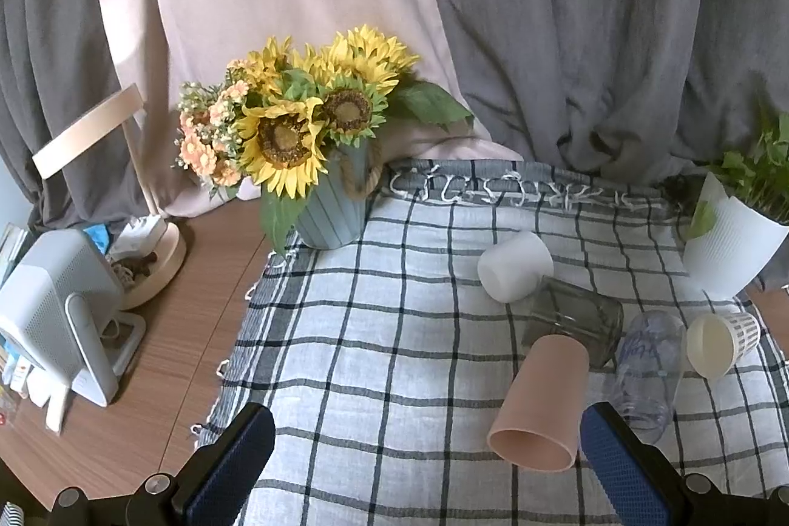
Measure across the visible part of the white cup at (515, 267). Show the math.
True size ~ 6.6 cm
Edges: (500, 240), (530, 294)
Apparent size = sqrt((530 - 500)**2 + (294 - 240)**2) = 62 px
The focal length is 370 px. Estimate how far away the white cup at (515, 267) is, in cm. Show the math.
Distance = focal length * true size / apparent size = 370 * 6.6 / 62 = 39.4 cm
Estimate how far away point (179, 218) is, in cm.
58.3
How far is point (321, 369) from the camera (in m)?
0.37
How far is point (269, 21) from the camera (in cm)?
35.2
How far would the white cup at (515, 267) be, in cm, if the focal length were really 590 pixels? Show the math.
Distance = focal length * true size / apparent size = 590 * 6.6 / 62 = 62.8 cm
